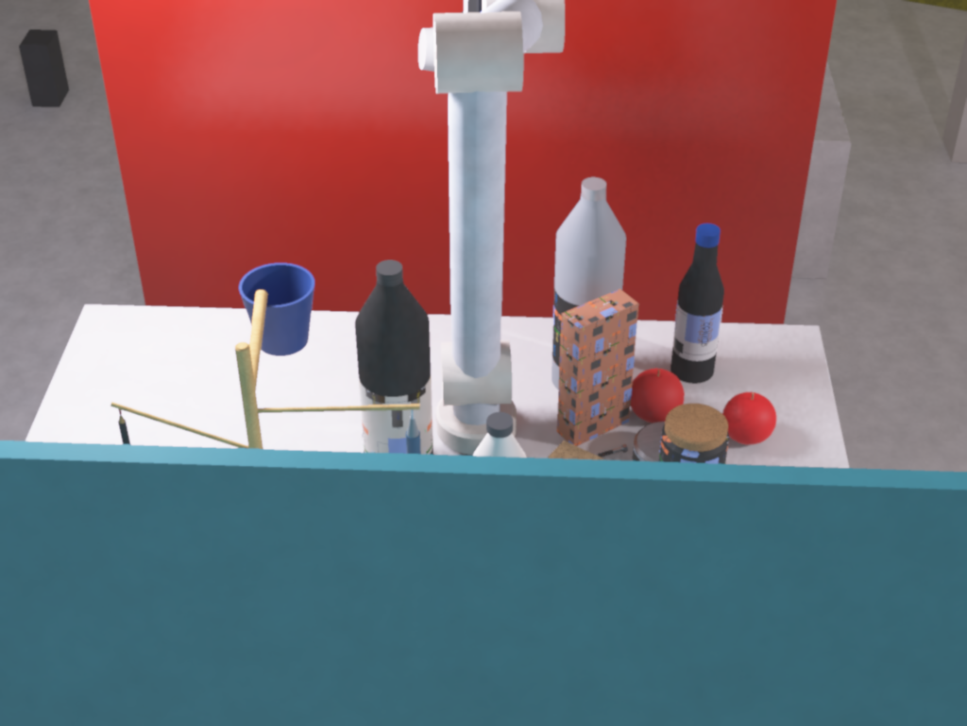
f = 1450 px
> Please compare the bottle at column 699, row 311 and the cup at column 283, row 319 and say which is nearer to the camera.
the cup
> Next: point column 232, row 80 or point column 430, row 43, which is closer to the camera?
point column 430, row 43
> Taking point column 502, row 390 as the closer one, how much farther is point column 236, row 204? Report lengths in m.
about 0.53 metres
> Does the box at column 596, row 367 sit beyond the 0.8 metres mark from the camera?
yes
